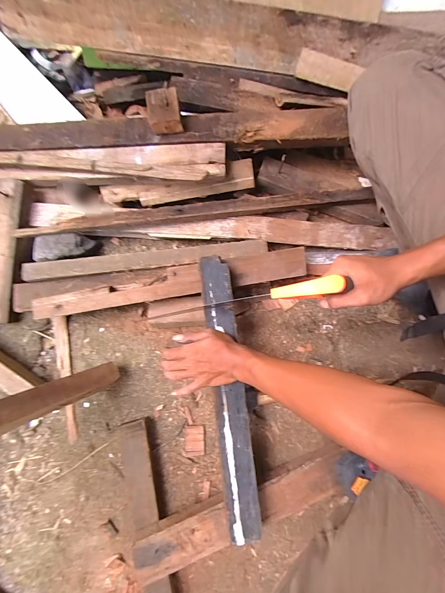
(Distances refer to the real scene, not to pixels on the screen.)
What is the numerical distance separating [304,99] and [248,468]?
734 mm

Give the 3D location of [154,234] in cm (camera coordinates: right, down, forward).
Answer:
(-15.6, -14.2, 62.4)

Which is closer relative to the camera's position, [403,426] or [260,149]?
[403,426]

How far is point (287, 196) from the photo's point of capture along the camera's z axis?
23.40 inches

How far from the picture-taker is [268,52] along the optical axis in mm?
582

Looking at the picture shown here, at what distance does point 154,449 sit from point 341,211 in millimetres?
667

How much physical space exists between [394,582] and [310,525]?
1.325 ft

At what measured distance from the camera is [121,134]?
1.876ft

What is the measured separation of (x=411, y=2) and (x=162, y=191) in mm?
669

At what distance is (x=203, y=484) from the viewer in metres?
0.539

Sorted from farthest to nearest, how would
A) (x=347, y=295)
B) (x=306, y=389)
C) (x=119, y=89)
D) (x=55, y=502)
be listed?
1. (x=119, y=89)
2. (x=55, y=502)
3. (x=347, y=295)
4. (x=306, y=389)

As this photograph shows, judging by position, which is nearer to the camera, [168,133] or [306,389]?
[306,389]

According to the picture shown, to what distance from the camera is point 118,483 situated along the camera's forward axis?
1.773 ft

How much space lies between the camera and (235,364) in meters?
0.437

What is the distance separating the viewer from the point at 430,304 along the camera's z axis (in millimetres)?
557

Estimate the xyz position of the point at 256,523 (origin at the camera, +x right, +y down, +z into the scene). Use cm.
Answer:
(5.5, 37.3, 44.4)

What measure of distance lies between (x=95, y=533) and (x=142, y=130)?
0.814 m

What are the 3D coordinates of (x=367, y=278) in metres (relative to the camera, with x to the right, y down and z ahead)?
(0.187, -0.023, 0.349)

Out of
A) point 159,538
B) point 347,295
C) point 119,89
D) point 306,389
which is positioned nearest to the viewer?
point 306,389

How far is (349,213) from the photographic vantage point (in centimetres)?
63.4

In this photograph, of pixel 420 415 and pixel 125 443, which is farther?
pixel 125 443

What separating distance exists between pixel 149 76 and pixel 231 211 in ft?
1.305

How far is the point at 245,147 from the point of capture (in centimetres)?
58.0
